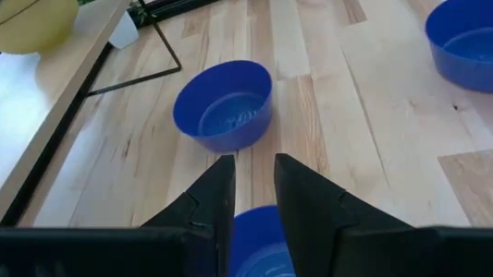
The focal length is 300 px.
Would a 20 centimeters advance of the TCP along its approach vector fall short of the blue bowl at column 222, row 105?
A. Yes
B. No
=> A
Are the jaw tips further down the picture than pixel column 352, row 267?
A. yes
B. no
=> B
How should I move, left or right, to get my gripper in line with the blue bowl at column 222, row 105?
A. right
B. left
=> B
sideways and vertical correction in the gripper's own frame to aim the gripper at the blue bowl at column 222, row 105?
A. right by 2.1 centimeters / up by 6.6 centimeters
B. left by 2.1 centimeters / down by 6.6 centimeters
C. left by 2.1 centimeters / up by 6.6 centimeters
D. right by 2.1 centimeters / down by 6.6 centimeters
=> B
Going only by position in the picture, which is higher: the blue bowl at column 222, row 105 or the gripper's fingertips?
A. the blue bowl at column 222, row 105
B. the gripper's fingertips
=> A
